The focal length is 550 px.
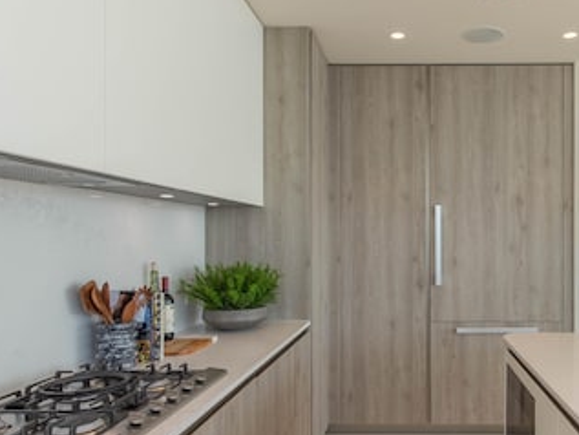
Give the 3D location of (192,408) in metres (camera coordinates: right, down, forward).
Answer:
(-0.24, 0.50, 1.48)

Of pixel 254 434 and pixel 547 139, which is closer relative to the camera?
pixel 254 434

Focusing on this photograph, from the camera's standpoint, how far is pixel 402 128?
12.3ft

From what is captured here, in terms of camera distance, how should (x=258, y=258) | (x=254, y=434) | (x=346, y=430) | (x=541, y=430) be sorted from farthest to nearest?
1. (x=346, y=430)
2. (x=258, y=258)
3. (x=254, y=434)
4. (x=541, y=430)

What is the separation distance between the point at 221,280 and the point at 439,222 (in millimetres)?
1644

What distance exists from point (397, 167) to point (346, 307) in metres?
1.03

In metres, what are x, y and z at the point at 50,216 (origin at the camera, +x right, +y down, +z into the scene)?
(-0.72, 0.00, 1.89)

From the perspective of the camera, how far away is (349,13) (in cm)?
298

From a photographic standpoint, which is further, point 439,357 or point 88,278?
point 439,357

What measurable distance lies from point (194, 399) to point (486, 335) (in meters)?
2.57

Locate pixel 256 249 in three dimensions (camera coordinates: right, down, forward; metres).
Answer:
(-0.16, 0.18, 3.15)

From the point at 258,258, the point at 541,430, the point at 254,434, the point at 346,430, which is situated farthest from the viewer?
the point at 346,430

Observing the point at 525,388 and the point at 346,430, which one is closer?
the point at 525,388

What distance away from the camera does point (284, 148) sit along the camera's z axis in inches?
125

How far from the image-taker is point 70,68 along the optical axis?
55.8 inches

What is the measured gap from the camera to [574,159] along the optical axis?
3.48 m

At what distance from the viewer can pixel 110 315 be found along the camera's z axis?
1990 millimetres

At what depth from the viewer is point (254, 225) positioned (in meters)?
3.17

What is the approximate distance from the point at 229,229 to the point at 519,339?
5.51 feet

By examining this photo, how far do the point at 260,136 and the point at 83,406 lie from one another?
1.93m

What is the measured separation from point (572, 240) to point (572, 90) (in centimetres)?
103

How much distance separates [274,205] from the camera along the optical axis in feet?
10.4

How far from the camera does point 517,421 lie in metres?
2.00
